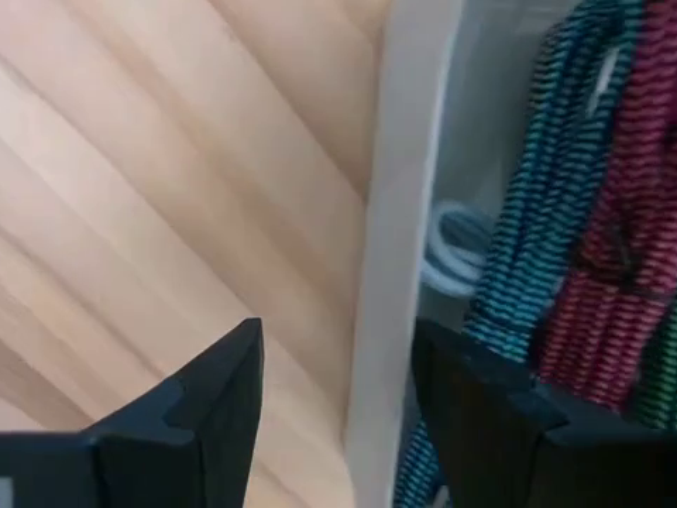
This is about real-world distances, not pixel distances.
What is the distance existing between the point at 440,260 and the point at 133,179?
0.321ft

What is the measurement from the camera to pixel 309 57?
0.140 m

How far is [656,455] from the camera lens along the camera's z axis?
0.151 feet

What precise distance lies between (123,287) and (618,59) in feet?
0.491

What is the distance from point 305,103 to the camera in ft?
0.468

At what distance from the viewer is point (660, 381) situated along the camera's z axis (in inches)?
4.84

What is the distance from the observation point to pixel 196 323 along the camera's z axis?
14.9 cm

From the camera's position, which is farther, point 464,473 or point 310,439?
point 310,439

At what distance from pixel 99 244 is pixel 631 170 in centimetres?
14.8

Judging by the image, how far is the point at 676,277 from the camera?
4.49 inches

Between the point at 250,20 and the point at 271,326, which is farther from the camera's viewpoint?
the point at 271,326

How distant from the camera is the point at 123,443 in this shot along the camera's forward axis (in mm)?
35

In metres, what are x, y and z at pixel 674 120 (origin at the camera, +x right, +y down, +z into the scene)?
(0.077, -0.031, 0.111)

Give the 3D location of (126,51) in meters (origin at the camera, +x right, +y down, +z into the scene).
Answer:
(-0.062, -0.059, 0.128)

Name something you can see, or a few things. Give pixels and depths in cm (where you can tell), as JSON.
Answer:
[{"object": "pale coil", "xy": [459, 243], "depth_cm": 15.1}, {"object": "clear tray", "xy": [395, 212]}]

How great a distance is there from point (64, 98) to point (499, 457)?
0.464 feet

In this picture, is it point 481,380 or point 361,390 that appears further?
point 361,390

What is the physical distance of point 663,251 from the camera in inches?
4.46
